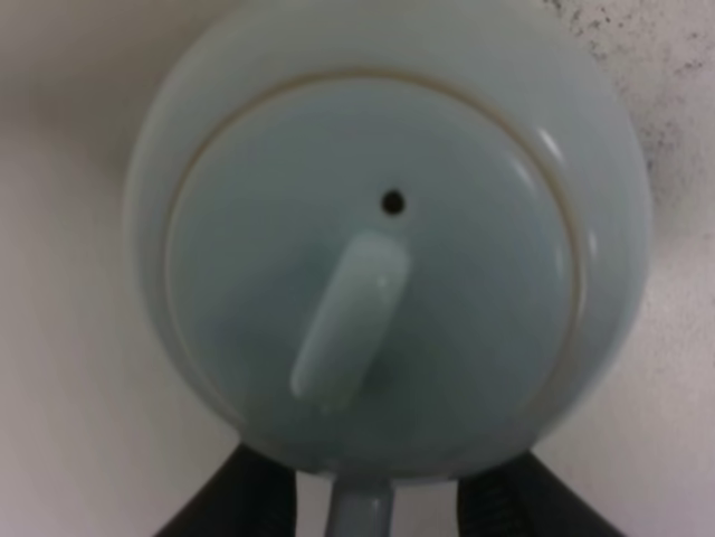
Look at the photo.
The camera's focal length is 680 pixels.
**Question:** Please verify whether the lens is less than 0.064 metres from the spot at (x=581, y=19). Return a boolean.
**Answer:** false

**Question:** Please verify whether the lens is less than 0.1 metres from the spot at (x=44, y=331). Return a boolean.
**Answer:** false

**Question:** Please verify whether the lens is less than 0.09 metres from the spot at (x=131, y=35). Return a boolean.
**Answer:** false

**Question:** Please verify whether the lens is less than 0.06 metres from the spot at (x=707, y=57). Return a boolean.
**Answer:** false

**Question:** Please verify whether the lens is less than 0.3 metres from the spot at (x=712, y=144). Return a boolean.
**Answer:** true

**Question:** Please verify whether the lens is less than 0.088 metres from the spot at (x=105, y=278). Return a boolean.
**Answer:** false

